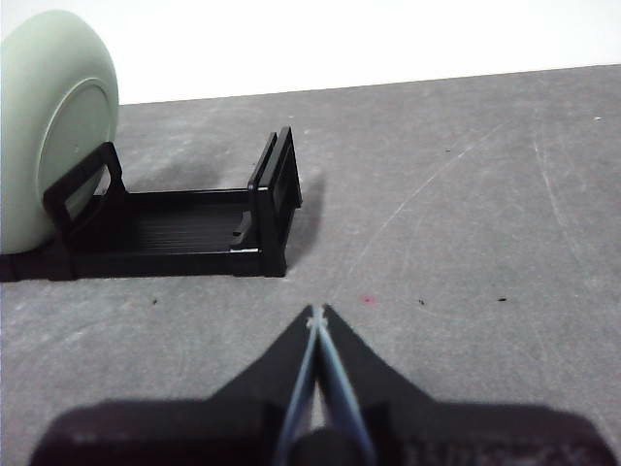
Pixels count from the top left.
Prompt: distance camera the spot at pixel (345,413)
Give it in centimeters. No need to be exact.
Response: approx. 9 centimeters

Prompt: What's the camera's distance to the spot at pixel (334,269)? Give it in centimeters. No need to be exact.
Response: approx. 34 centimeters

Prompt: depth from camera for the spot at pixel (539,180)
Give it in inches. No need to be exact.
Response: approx. 17 inches

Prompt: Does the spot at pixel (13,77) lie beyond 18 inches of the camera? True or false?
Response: false

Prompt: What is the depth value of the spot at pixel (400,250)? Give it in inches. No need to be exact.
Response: approx. 14 inches

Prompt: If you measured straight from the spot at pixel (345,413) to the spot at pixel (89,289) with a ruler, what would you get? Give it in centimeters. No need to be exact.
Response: approx. 32 centimeters

